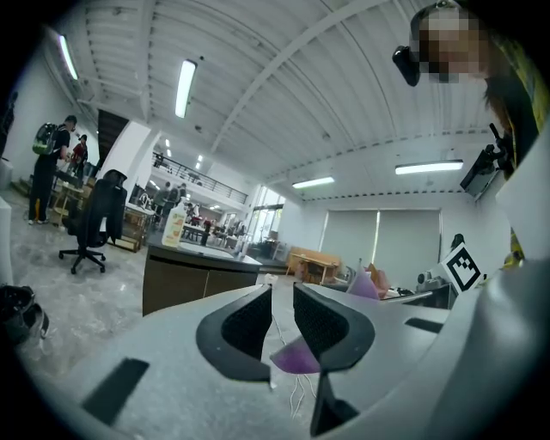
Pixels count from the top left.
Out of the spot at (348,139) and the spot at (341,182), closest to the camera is the spot at (348,139).
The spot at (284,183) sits 4.33 metres from the camera.
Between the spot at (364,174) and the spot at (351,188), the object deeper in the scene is the spot at (351,188).
